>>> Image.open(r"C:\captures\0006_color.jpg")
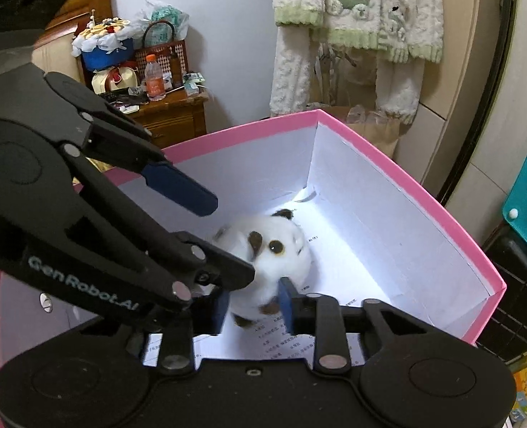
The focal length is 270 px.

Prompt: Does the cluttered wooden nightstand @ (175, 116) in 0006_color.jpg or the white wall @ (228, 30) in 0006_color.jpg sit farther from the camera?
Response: The white wall

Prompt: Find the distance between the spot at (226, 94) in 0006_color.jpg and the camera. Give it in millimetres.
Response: 1228 millimeters

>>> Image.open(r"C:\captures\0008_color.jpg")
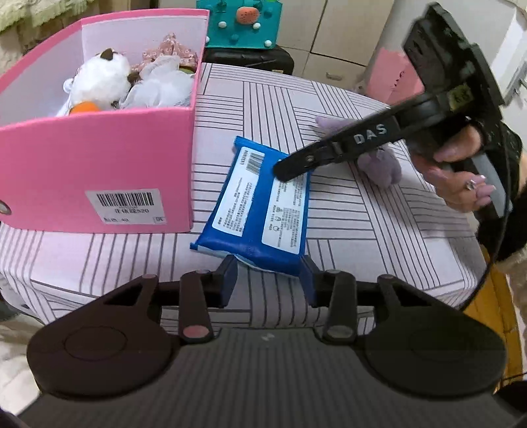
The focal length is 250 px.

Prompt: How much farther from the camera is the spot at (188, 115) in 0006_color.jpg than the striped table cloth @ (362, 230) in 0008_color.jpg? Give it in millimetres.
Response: 648 millimeters

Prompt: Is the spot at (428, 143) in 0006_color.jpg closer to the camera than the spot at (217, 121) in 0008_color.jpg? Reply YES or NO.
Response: NO

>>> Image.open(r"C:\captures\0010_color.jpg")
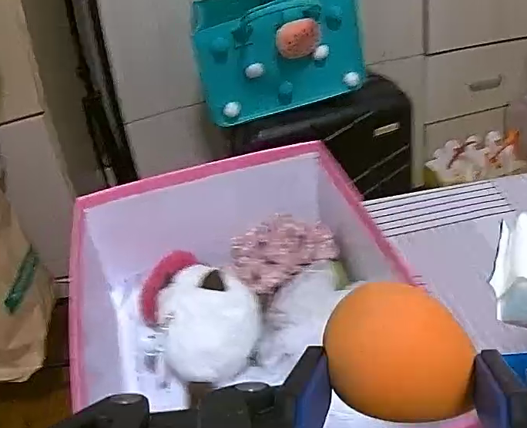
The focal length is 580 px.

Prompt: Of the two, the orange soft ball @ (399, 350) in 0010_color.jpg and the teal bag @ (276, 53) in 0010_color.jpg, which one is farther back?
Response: The teal bag

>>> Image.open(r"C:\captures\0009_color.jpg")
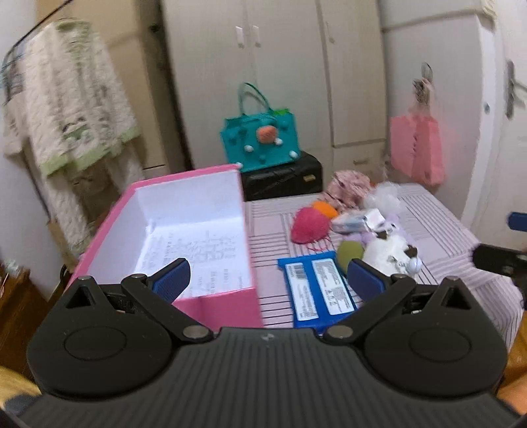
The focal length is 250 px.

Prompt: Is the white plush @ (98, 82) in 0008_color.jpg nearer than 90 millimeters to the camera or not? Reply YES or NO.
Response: NO

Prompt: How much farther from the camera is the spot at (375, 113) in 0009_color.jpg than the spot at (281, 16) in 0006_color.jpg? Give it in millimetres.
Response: 620 millimeters

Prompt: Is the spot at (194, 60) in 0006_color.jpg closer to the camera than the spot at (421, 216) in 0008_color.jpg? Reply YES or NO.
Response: NO

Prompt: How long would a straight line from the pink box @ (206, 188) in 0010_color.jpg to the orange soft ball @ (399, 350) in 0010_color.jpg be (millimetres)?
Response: 329 millimeters

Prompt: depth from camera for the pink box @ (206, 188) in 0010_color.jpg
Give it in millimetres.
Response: 454 millimeters

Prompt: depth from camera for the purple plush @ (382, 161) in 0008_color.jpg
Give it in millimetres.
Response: 246 millimeters

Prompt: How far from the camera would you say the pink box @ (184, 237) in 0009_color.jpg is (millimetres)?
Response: 422 millimeters

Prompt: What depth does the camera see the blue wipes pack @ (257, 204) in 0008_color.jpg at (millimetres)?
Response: 189 millimeters

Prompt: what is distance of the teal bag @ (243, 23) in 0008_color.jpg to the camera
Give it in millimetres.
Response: 657 millimeters

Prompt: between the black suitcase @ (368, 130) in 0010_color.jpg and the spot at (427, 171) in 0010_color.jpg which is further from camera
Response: The spot at (427, 171) in 0010_color.jpg

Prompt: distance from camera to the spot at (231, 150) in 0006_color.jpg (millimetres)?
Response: 203 millimeters

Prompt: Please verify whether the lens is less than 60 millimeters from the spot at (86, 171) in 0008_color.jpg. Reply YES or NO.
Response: NO

